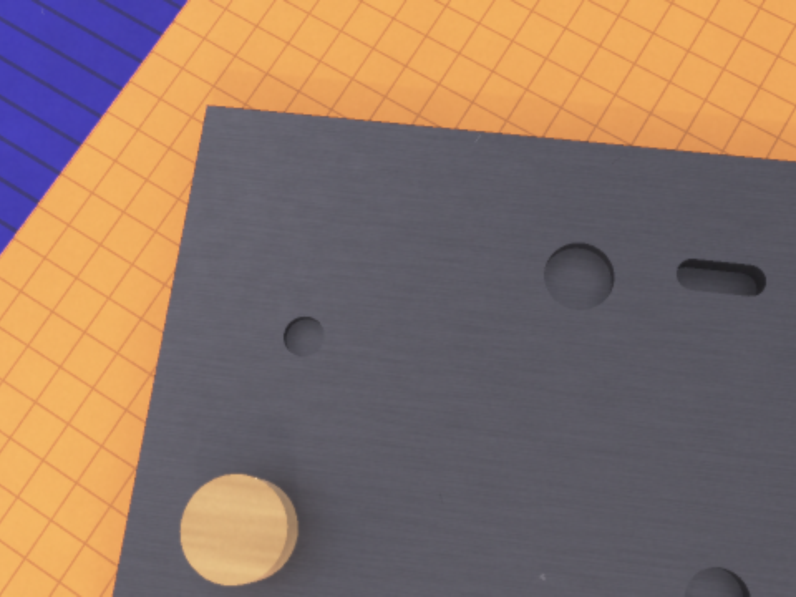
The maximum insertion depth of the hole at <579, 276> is 0.5 centimeters.
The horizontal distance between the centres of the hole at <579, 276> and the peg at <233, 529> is 11.5 centimeters.
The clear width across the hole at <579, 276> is 2.0 centimeters.
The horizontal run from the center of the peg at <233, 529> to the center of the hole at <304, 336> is 5.4 centimeters.
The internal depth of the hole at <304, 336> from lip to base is 0.4 centimeters.
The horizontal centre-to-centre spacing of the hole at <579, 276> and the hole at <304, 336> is 7.9 centimeters.
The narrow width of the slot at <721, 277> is 0.9 centimeters.
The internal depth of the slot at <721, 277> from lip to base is 0.9 centimeters.
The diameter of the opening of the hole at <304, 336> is 1.2 centimeters.
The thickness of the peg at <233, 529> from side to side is 2.7 centimeters.
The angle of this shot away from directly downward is 15 degrees.
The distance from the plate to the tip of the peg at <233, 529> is 1.6 centimeters.
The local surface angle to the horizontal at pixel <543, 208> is 0 degrees.
